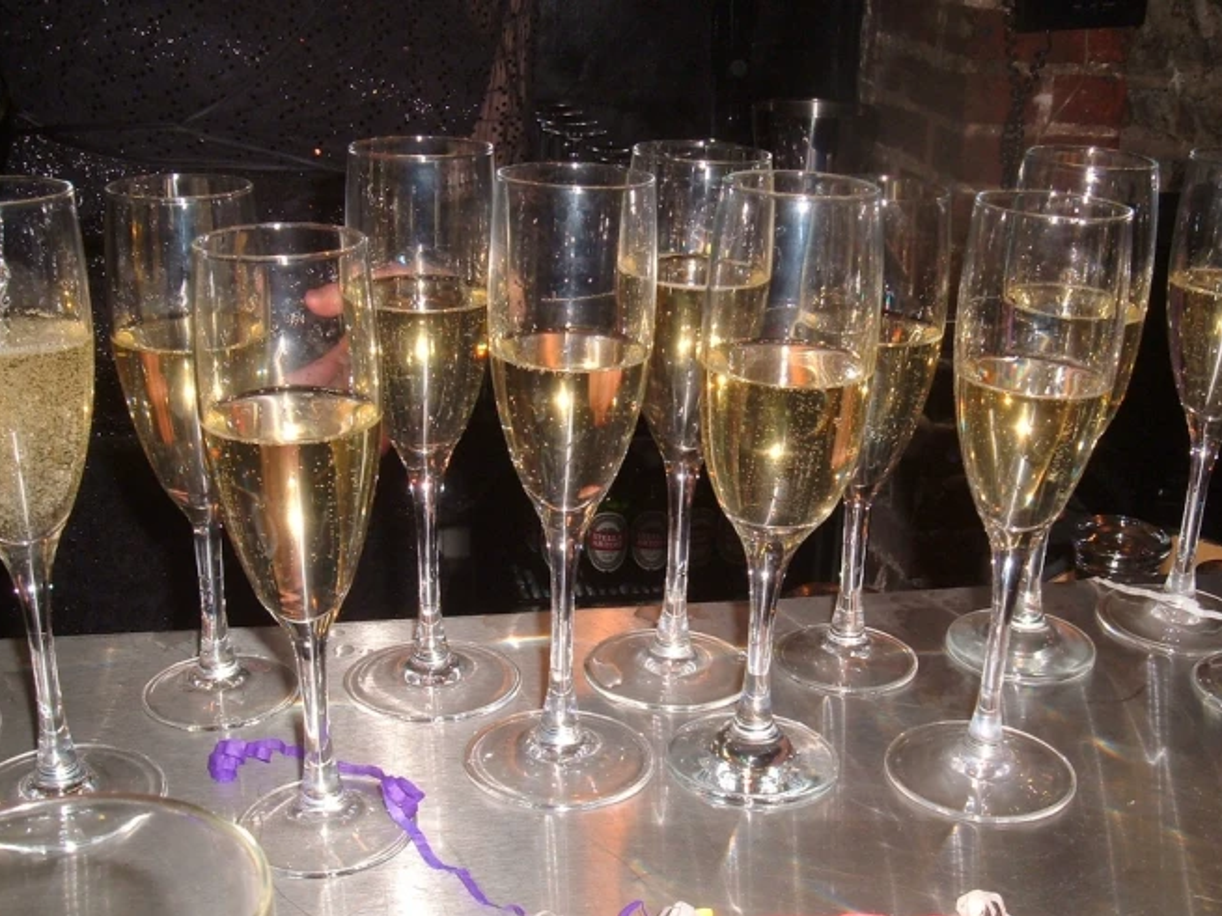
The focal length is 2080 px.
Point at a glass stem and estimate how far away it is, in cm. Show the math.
Position in the image: (45, 678)
Endpoints: (28, 543), (62, 791)
Size in the image = √((62 − 28)² + (791 − 543)²) = 250 px
Real size ≈ 8.3 cm
Depth = focal length × real size ÷ size in the image = 2080 × 8.3 ÷ 250 = 69.1 cm
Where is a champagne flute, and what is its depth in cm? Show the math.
Position in the image: (299, 487)
Endpoints: (277, 224), (327, 874)
Size in the image = √((327 − 277)² + (874 − 224)²) = 652 px
Real size ≈ 19.7 cm
Depth = focal length × real size ÷ size in the image = 2080 × 19.7 ÷ 652 = 62.8 cm
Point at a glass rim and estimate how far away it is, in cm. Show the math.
Position in the image: (277, 228)
Endpoints: (191, 245), (366, 239)
Size in the image = √((366 − 191)² + (245 − 239)²) = 175 px
Real size ≈ 5.3 cm
Depth = focal length × real size ÷ size in the image = 2080 × 5.3 ÷ 175 = 63.0 cm
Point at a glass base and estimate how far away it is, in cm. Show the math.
Position in the image: (980, 775)
Endpoints: (885, 760), (1075, 790)
Size in the image = √((1075 − 885)² + (790 − 760)²) = 192 px
Real size ≈ 6.6 cm
Depth = focal length × real size ÷ size in the image = 2080 × 6.6 ÷ 192 = 71.5 cm
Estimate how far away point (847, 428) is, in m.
0.664
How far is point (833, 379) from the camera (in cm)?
66.0
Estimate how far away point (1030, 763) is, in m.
0.725
